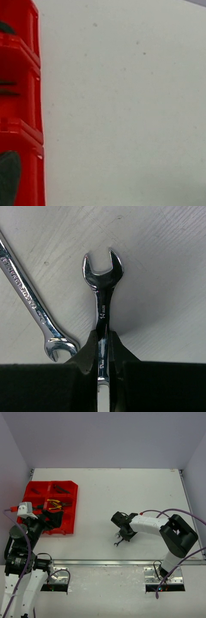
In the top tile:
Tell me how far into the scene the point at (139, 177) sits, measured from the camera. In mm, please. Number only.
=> 492
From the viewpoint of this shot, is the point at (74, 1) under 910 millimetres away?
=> Yes
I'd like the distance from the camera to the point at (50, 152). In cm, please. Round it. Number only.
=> 46
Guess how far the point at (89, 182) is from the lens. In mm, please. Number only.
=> 458
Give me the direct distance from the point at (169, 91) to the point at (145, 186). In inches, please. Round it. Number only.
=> 8
